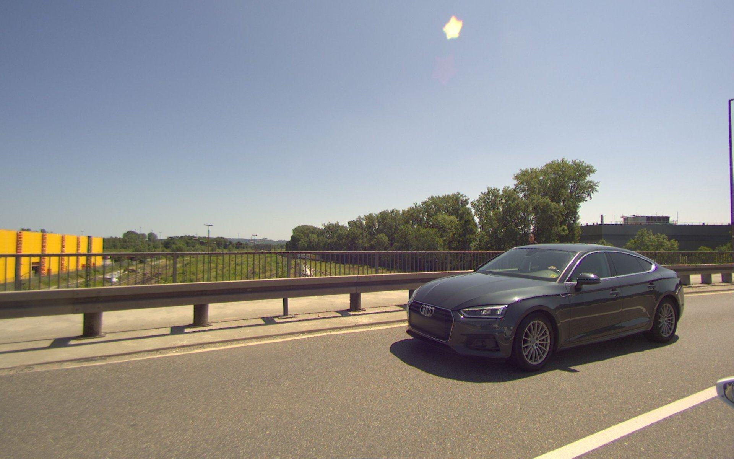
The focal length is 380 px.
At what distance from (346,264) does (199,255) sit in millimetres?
3686

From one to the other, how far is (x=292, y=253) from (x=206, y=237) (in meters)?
42.4

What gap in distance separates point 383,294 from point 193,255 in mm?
4200

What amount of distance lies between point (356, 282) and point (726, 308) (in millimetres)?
8132

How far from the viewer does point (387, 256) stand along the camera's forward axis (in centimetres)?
1050

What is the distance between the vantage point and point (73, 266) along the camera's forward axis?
706 cm

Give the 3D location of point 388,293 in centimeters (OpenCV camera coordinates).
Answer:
(44, 137, 883)

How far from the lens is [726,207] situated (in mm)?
19201

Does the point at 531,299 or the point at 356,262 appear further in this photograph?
the point at 356,262

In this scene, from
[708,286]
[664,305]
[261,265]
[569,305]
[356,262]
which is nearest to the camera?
[569,305]

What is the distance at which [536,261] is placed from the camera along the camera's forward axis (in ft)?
21.5

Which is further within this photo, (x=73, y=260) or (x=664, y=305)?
(x=73, y=260)

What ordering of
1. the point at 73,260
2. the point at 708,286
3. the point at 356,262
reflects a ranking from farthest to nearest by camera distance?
the point at 708,286 > the point at 356,262 > the point at 73,260

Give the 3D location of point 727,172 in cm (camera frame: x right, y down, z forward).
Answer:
(1828, -292, 1924)

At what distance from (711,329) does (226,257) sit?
9172mm

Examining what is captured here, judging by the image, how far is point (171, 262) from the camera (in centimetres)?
793

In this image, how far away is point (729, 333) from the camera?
19.3 ft

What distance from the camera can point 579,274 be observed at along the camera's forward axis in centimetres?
498

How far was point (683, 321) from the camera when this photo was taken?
587 cm

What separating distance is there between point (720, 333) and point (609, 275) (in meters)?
3.01

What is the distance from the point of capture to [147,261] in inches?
307

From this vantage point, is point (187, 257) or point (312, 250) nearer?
point (187, 257)

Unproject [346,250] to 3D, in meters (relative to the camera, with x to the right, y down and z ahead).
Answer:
(-0.61, 0.47, 9.95)
